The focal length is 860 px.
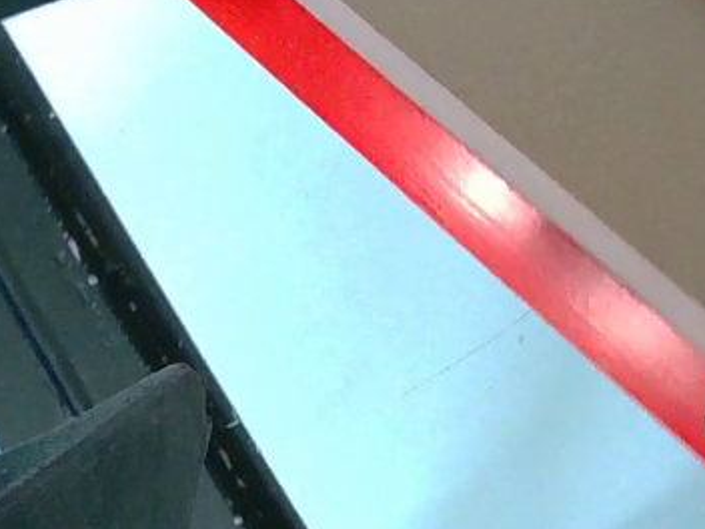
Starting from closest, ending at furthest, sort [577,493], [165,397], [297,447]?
[165,397], [577,493], [297,447]

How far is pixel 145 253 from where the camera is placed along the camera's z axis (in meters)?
0.570

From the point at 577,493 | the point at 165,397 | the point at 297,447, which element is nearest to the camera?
the point at 165,397

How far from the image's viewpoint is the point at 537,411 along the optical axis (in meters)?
0.474

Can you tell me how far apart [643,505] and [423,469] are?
12.6 cm

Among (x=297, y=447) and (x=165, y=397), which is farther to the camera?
(x=297, y=447)

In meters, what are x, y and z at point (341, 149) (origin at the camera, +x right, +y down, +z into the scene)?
(-0.005, -0.069, 0.526)

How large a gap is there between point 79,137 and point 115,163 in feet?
0.109

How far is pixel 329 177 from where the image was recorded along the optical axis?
0.528 meters

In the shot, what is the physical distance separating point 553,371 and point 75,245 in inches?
12.57

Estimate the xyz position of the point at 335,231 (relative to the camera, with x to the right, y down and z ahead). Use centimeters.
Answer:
(-0.9, -2.0, 52.4)

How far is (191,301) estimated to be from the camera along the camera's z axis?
0.556 metres

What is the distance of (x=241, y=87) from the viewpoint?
55.2 cm

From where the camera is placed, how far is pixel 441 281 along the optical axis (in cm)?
49.8

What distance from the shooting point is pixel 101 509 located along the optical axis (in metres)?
0.109

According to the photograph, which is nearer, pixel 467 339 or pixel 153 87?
pixel 467 339

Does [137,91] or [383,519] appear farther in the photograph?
[137,91]

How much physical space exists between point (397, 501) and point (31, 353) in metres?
0.262

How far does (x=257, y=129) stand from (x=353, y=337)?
0.470 feet

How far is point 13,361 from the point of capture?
0.592 meters

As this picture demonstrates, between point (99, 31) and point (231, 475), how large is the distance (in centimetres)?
30.2

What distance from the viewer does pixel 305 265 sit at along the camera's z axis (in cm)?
53.0

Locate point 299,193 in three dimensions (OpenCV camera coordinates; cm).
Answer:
(-3.1, -4.3, 53.4)
